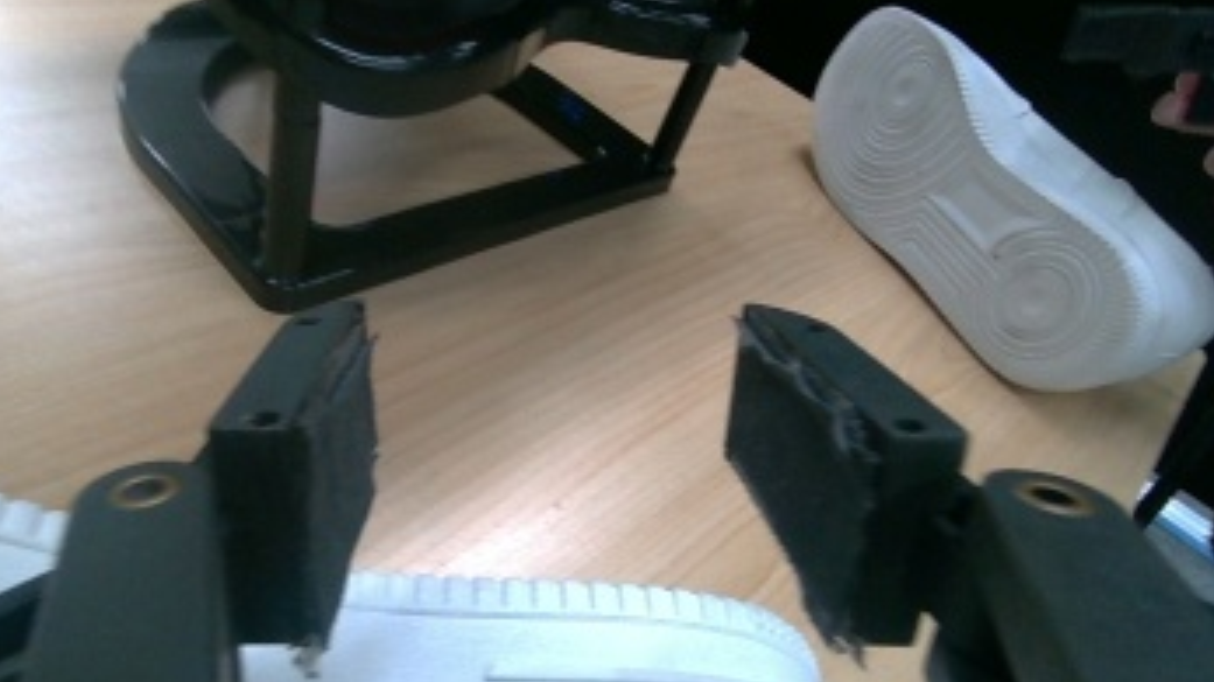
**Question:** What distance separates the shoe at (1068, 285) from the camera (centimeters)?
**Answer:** roughly 36.9 cm

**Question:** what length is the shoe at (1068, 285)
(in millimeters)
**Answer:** roughly 261 mm

